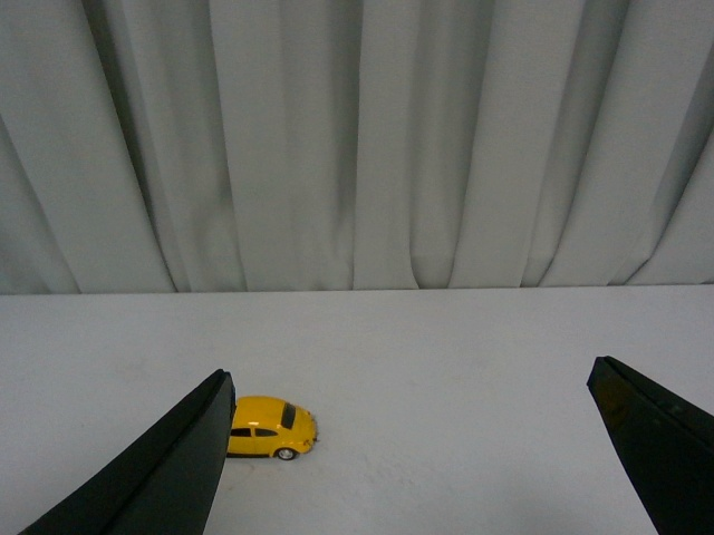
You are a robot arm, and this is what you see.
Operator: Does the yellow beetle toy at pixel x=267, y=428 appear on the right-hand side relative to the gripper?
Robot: no
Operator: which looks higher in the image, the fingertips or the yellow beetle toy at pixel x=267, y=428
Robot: the fingertips
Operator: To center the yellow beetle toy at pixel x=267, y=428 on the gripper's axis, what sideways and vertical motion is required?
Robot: left: 80 mm; down: 213 mm
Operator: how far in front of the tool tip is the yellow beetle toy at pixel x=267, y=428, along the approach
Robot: 166 mm
